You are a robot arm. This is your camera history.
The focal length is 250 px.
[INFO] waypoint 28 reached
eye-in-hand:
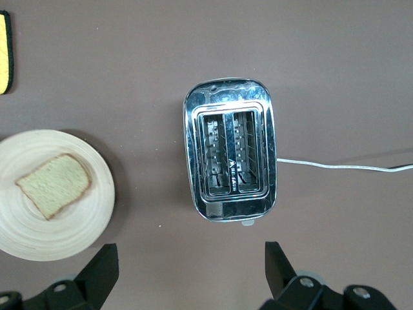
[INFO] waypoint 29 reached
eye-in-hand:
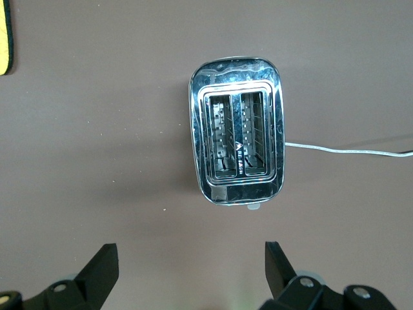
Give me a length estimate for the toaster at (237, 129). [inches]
roughly 9.5 inches
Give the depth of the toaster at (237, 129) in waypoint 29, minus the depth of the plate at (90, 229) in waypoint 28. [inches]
-7.7 inches
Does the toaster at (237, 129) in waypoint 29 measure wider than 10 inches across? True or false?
false
